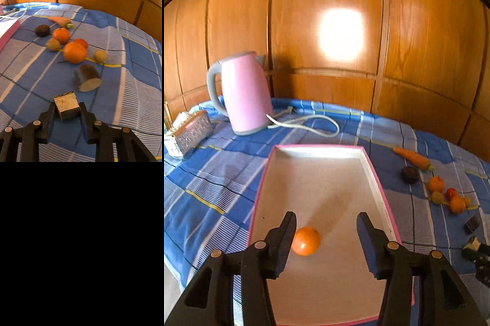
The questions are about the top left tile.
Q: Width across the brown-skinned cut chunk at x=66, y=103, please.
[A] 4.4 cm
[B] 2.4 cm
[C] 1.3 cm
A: B
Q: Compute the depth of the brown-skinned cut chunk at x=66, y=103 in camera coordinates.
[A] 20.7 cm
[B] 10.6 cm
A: B
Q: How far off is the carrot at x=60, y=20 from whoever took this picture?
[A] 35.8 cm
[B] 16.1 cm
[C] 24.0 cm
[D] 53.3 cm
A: C
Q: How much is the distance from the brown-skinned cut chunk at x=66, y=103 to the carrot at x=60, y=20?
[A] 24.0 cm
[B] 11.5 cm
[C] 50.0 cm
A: A
